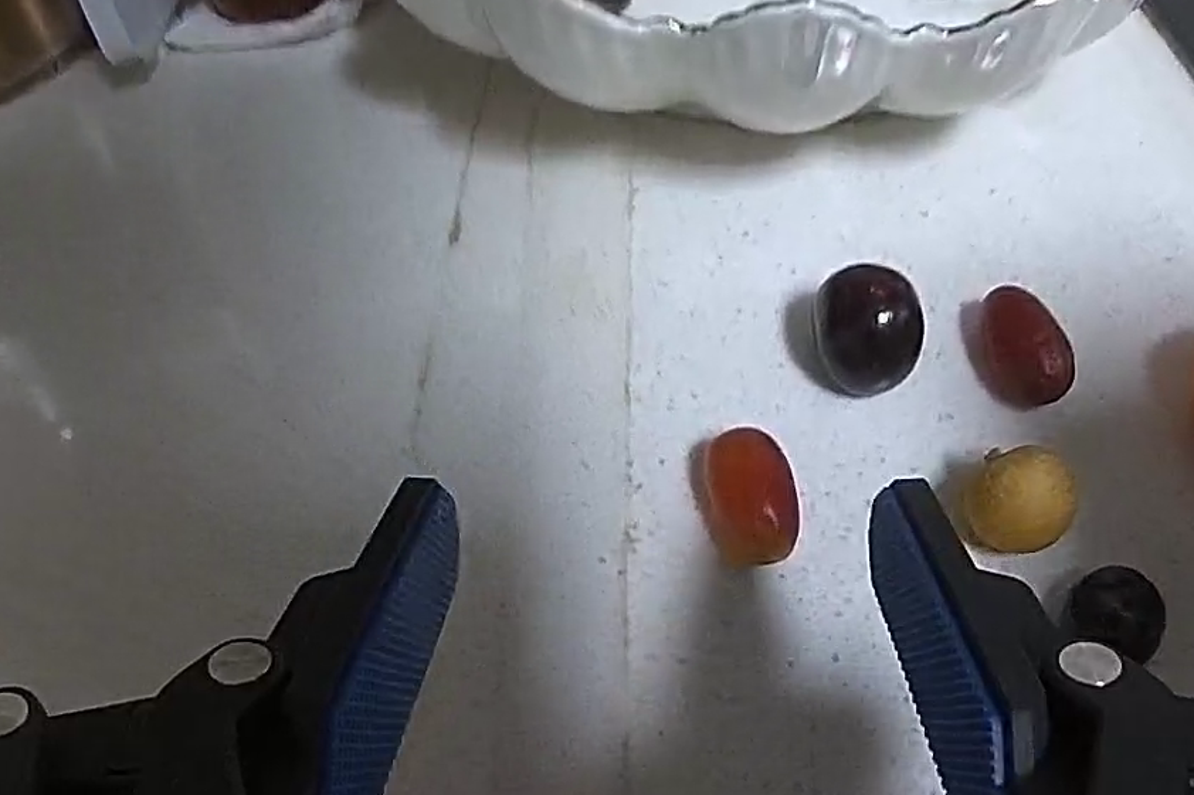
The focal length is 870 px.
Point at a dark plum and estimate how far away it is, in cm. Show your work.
Location: (865, 326)
Endpoints: (847, 266), (889, 390)
Apparent size = sqrt((889 - 847)^2 + (390 - 266)^2) = 131 px
Real size: about 2.9 cm
Distance = focal length * real size / apparent size = 870 * 2.9 / 131 = 19.3 cm
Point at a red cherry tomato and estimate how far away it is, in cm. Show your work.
Location: (752, 493)
Endpoints: (736, 426), (761, 566)
Apparent size = sqrt((761 - 736)^2 + (566 - 426)^2) = 142 px
Real size: about 2.9 cm
Distance = focal length * real size / apparent size = 870 * 2.9 / 142 = 17.8 cm
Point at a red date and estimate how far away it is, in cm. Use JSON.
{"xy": [1028, 345], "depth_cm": 18.4}
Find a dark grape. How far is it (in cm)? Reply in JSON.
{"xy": [1116, 610], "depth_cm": 14.1}
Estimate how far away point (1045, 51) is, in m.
0.203
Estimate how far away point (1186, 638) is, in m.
0.146
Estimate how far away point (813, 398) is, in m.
0.194
